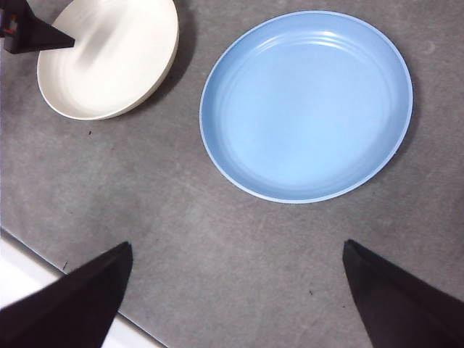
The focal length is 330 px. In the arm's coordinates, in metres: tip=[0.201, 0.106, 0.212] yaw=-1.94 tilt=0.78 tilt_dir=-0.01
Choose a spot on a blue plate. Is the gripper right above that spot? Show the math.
Blue plate: pixel (307, 105)
Going straight down, the gripper lands at: (306, 276)
Error right in the picture ≈ 0.013 m
Error up in the picture ≈ 0.167 m
Picture right, in the arm's axes = (cos(yaw), sin(yaw)) = (cos(-1.94), sin(-1.94)) = (-0.361, -0.933)
Picture up, in the arm's axes = (-sin(yaw), cos(yaw)) = (0.933, -0.361)
Move = error right × picture right + error up × picture up = 0.013 × (-0.361, -0.933) + 0.167 × (0.933, -0.361) = (0.151, -0.072) m
New position = tip + move = (0.201, 0.106) + (0.151, -0.072) = (0.352, 0.034) m
Distance to move = √(0.151² + (-0.072)²) = 0.167 m
Lined up (within 0.02 m)? 0.167 ≥ 0.02, so no
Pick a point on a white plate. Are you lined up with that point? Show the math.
White plate: pixel (119, 59)
Going straight down, the gripper lands at: (306, 276)
Error right in the picture ≈ -0.210 m
Error up in the picture ≈ 0.257 m
Picture right, in the arm's axes = (cos(yaw), sin(yaw)) = (cos(-1.94), sin(-1.94)) = (-0.361, -0.933)
Picture up, in the arm's axes = (-sin(yaw), cos(yaw)) = (0.933, -0.361)
Move = error right × picture right + error up × picture up = -0.210 × (-0.361, -0.933) + 0.257 × (0.933, -0.361) = (0.316, 0.103) m
New position = tip + move = (0.201, 0.106) + (0.316, 0.103) = (0.517, 0.209) m
Distance to move = √(0.316² + 0.103²) = 0.332 m
Lined up (within 0.02 m)? 0.332 ≥ 0.02, so no
